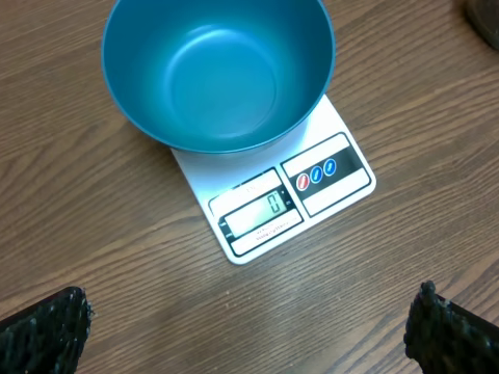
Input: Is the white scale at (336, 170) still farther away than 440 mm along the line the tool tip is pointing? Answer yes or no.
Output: no
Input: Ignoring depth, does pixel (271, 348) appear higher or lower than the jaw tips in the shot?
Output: lower
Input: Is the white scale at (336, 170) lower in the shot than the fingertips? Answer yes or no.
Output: no
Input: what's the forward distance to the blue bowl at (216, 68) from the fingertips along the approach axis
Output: ~25.3 cm
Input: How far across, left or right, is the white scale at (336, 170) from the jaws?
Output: right: 7.5 cm
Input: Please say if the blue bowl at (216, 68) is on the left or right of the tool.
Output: left
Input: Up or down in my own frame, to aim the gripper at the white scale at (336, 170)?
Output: down
